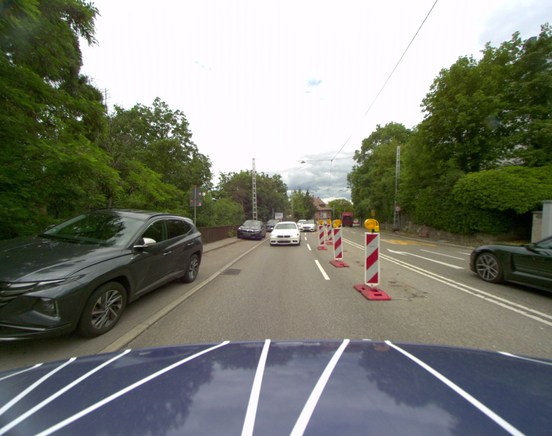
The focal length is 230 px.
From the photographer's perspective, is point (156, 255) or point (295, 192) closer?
point (156, 255)

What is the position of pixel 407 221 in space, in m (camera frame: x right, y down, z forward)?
(13.49, 0.42, 24.57)

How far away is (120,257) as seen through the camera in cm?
338

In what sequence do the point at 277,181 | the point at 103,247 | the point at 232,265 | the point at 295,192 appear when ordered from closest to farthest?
the point at 103,247, the point at 232,265, the point at 277,181, the point at 295,192

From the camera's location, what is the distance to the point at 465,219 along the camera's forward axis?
1463 cm

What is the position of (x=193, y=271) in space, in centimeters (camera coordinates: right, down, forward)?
(-208, 135, 574)

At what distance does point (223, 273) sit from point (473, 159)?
18.9 m

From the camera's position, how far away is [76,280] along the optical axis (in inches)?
106

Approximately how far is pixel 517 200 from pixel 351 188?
162ft

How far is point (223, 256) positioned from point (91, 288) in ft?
25.1

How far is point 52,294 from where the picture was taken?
241 centimetres

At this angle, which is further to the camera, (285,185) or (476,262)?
(285,185)

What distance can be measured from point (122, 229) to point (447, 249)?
1615cm

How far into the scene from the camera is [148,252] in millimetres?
3711

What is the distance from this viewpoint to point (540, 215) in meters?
11.5

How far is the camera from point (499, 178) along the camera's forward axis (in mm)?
12463

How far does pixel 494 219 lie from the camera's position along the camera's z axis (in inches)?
517

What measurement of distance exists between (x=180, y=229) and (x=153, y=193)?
6138mm

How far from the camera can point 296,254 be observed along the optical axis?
436 inches

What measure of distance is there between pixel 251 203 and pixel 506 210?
28244 mm

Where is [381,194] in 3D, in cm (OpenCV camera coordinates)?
(1313, -290, 2964)

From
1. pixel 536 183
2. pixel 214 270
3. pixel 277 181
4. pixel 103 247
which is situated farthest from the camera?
pixel 277 181
